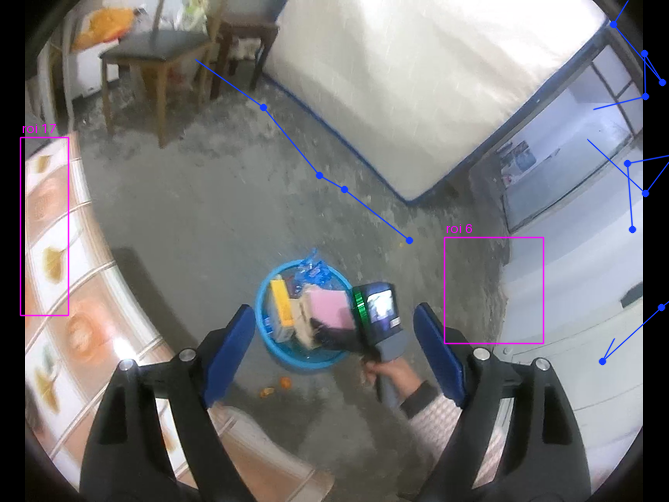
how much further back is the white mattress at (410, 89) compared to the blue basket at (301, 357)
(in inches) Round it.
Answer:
16 inches
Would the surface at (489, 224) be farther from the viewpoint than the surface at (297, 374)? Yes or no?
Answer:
yes
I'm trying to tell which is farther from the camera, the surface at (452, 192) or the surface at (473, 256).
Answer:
the surface at (452, 192)
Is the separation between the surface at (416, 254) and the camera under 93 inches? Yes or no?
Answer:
yes
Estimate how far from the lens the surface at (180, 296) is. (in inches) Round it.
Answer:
22 inches
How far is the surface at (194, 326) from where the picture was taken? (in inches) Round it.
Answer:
22 inches
